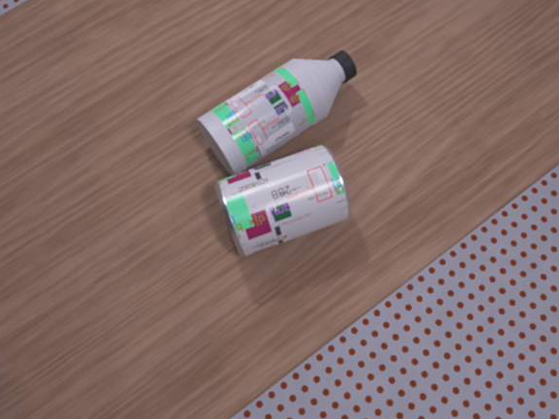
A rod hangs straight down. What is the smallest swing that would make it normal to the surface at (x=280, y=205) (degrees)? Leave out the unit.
22
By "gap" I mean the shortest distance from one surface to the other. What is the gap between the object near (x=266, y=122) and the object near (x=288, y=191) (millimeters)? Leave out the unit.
5
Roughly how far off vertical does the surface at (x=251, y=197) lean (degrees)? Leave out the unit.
89
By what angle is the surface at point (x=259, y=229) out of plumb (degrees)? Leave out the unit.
45
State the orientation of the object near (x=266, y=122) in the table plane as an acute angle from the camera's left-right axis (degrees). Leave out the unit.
35
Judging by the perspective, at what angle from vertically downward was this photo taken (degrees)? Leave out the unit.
16
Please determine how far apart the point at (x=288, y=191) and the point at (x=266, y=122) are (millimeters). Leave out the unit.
75
